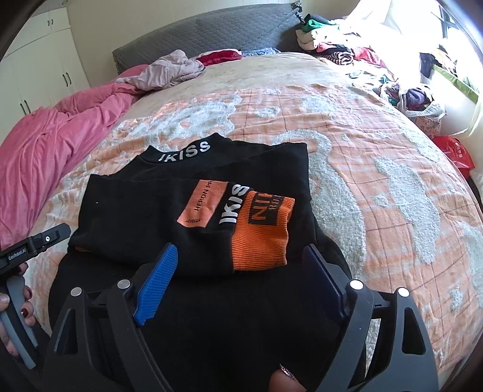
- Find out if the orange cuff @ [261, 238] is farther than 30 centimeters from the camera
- no
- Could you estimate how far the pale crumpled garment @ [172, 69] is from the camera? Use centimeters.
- approx. 86 centimeters
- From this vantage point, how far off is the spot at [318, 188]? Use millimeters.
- approx. 216 millimeters
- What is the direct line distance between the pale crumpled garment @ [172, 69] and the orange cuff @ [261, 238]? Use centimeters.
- approx. 115 centimeters
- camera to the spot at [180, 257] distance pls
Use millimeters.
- approx. 164 millimeters
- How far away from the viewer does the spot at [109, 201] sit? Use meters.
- approx. 0.24 meters
